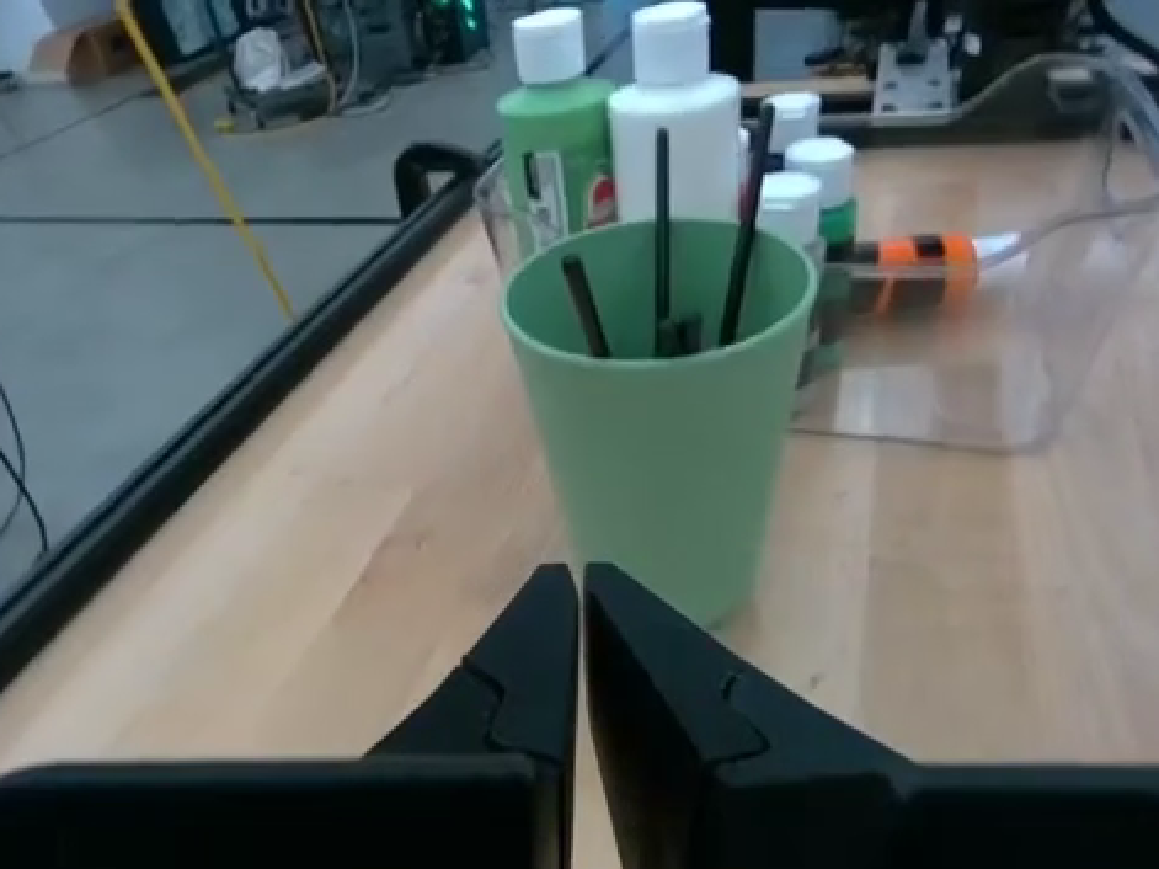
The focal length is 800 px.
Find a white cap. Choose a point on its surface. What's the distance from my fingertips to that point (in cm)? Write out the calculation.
Where the fingertips would meet: pixel (570, 591), depth ≈ 11.0 cm
White cap: pixel (557, 57), depth ≈ 30.9 cm
Ahead = object depth - fingertip depth = 30.9 - 11.0 = 19.9 cm
Right of the fingertips ≈ 1.4 cm
Down from the fingertips ≈ -17.3 cm
Total distance = √(ahead² + right² + down²) = √(19.9² + 1.4² + (-17.3)²) = 26.4 cm
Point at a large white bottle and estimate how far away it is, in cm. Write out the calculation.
Location: (682, 99)
Edges: (611, 112), (739, 112)
Size in pixels = 739 - 611 = 128 px
Physical size ≈ 4.6 cm
Distance from the camera = focal length · physical size / size in pixels = 800 · 4.6 / 128 = 28.7 cm
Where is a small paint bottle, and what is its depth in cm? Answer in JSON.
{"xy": [820, 156], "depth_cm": 32.3}
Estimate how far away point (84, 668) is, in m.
0.310
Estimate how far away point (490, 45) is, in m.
4.515
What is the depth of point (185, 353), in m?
2.379
